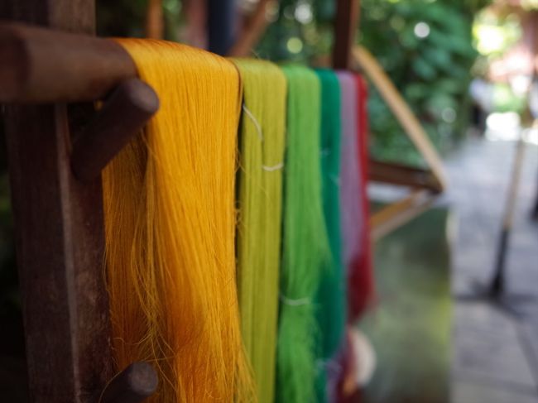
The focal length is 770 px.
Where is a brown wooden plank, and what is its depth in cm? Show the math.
Pixel: (401, 112)
Opposite edges: (357, 46), (445, 185)
Size in the image = √((445 − 357)² + (185 − 46)²) = 165 px
Real size ≈ 33.7 cm
Distance from the camera = focal length × real size ÷ size in the image = 770 × 33.7 ÷ 165 = 157.3 cm
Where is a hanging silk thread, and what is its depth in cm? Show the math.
Pixel: (366, 243)
Opposite edges: (361, 76), (362, 311)
Size in the image = √((362 − 361)² + (311 − 76)²) = 235 px
Real size ≈ 41.9 cm
Distance from the camera = focal length × real size ÷ size in the image = 770 × 41.9 ÷ 235 = 137.3 cm
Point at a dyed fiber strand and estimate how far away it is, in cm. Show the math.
Pixel: (350, 191)
Opposite edges: (345, 72), (353, 320)
Size in the image = √((353 − 345)² + (320 − 72)²) = 248 px
Real size ≈ 41.8 cm
Distance from the camera = focal length × real size ÷ size in the image = 770 × 41.8 ÷ 248 = 129.8 cm
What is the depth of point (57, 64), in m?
0.740
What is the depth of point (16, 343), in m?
1.649
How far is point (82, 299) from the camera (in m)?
0.832
